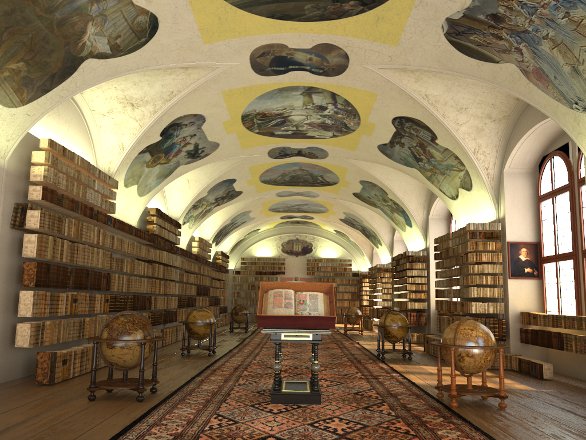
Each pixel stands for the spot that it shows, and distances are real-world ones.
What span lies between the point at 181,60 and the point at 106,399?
24.0ft

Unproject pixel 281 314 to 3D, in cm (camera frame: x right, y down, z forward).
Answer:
(-19, 134, 802)

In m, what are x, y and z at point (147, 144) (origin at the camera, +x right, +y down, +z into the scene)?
(-4.16, -2.45, 14.53)

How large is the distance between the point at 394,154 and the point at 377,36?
22.9ft

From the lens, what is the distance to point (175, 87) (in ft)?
42.1

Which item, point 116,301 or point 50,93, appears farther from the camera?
point 116,301

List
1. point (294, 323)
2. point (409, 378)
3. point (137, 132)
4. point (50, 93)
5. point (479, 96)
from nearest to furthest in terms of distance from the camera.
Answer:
point (294, 323), point (50, 93), point (409, 378), point (479, 96), point (137, 132)

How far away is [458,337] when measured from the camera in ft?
27.5

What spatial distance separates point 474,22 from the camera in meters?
9.32

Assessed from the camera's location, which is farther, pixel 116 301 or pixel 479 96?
pixel 116 301

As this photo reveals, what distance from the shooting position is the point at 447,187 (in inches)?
654

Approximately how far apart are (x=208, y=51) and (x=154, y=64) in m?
1.25

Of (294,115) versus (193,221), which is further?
(193,221)

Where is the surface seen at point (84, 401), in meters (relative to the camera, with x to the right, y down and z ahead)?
(-3.34, 2.75, 8.16)

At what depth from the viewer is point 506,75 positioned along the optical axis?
1013 centimetres

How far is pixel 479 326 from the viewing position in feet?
27.7

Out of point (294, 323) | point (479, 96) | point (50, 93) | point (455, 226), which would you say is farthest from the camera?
point (455, 226)

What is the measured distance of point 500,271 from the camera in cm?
1353

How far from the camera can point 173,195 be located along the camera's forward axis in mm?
21552

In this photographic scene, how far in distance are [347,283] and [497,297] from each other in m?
24.9

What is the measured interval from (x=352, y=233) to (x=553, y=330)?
24.0 m

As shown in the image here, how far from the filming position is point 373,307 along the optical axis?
36561 mm

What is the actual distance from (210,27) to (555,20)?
645 centimetres
